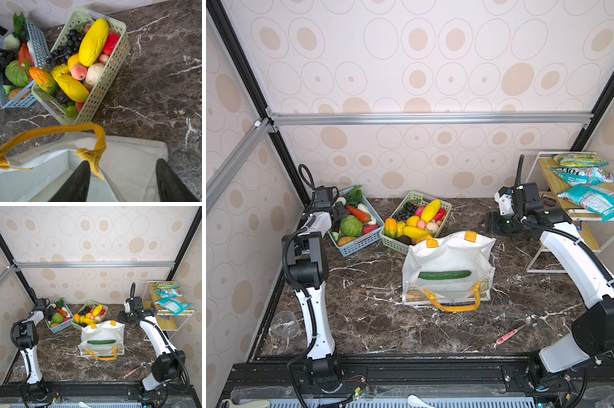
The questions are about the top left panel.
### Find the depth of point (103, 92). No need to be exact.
Roughly 36 centimeters from the viewpoint.

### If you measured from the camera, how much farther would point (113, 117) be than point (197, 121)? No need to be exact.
by 12 centimeters

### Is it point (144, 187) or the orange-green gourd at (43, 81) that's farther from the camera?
Looks like the orange-green gourd at (43, 81).

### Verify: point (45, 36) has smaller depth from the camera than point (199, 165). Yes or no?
No

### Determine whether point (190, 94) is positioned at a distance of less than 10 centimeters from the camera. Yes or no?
No

